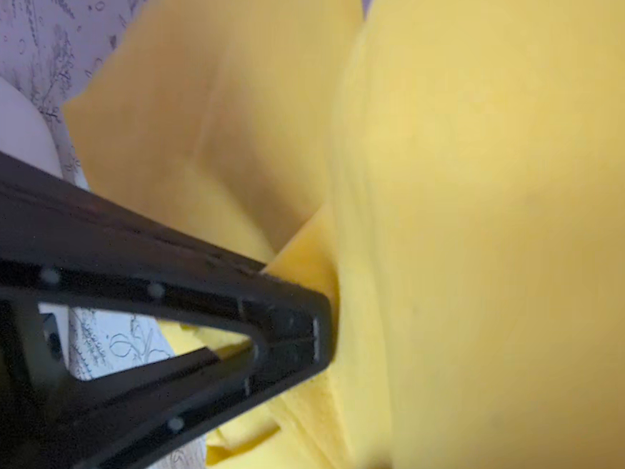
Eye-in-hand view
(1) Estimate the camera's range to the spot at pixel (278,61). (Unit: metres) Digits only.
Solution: 0.10
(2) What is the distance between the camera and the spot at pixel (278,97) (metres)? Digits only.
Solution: 0.10
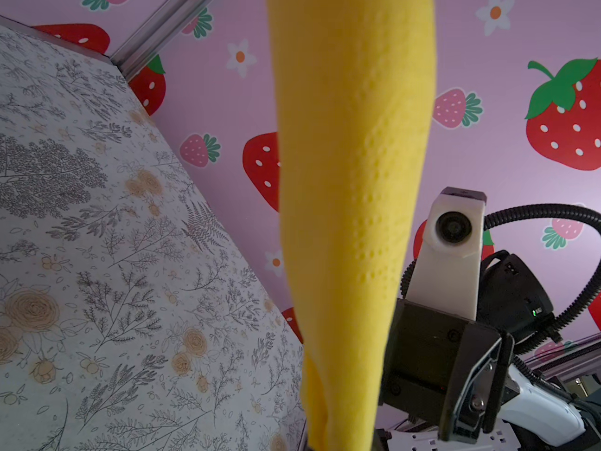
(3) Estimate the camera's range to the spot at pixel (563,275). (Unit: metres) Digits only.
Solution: 0.57
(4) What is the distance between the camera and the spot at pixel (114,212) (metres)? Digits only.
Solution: 0.47
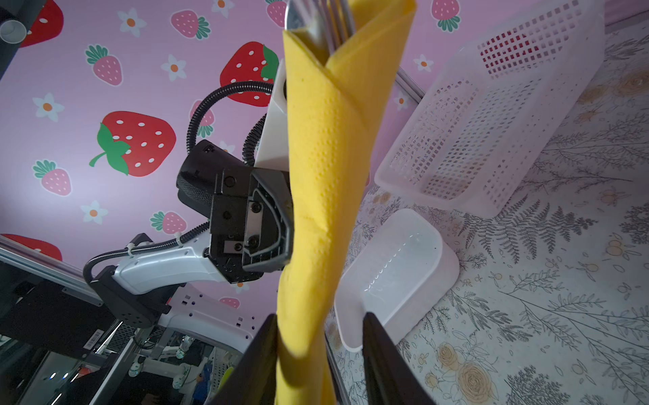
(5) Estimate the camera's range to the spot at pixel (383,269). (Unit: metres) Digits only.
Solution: 0.50
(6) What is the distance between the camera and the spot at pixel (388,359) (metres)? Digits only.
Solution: 0.07
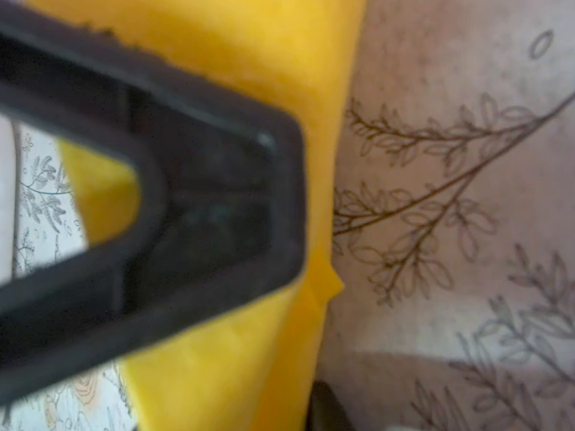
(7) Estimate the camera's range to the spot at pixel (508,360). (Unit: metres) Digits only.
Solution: 0.08
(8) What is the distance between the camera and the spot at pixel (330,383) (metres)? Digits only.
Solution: 0.10
